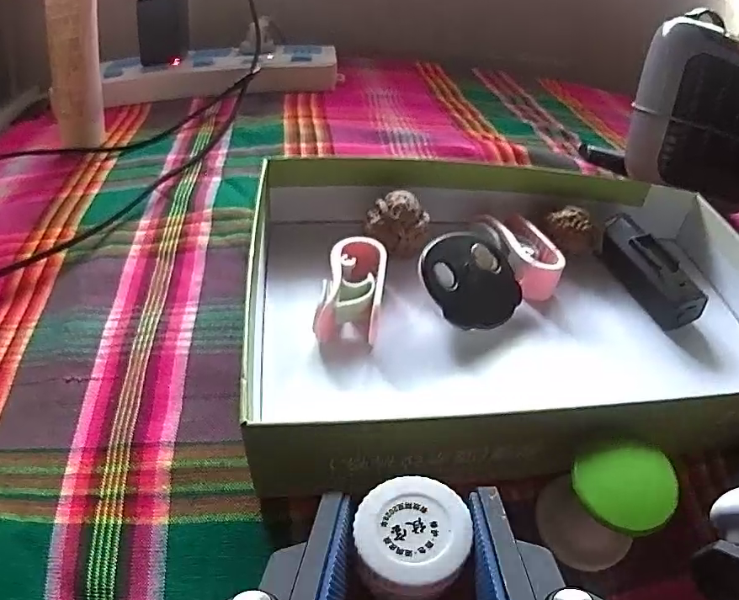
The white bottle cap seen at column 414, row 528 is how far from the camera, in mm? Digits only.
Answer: 104
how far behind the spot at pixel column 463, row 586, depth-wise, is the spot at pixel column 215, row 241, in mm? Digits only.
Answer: 109
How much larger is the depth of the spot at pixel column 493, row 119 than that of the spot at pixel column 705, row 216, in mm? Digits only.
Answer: 149
